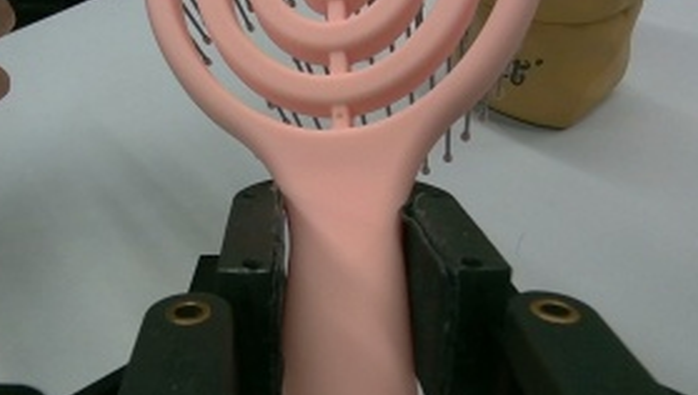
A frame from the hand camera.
The camera is separated from pixel (178,248) by 25.2 cm.
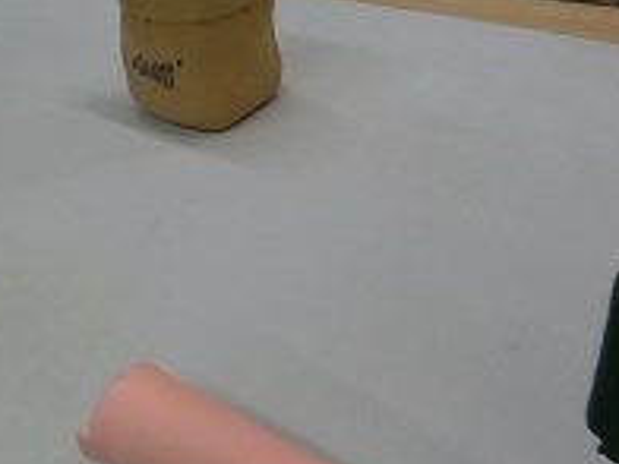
The camera is separated from the cup at (200,26) by 31.3 cm.
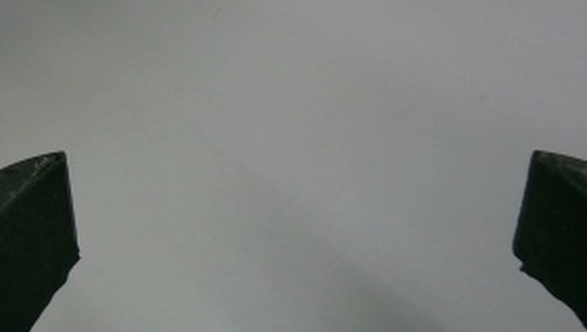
The camera is separated from pixel (80,316) by 15.4 cm.
